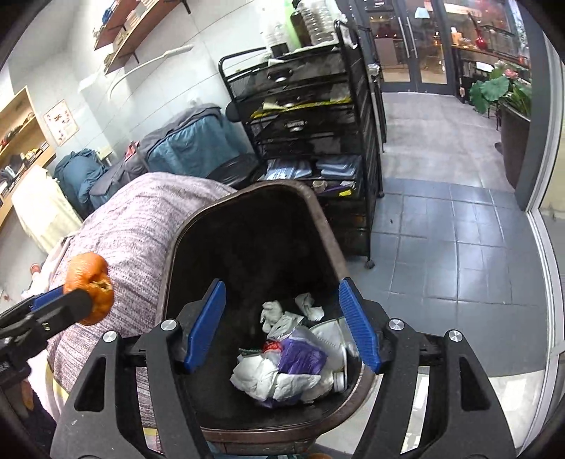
Input: Looking at this photo, what's the depth of the spot at pixel [123, 179]?
Output: Approximately 762 millimetres
Input: how far away is the spot at pixel [258, 272] from the camera in this shot
Output: Approximately 410 millimetres
Input: In terms of distance to the camera, which is greater: the spot at pixel [422, 294] or the purple wrapper at [300, 357]?
Output: The spot at pixel [422, 294]
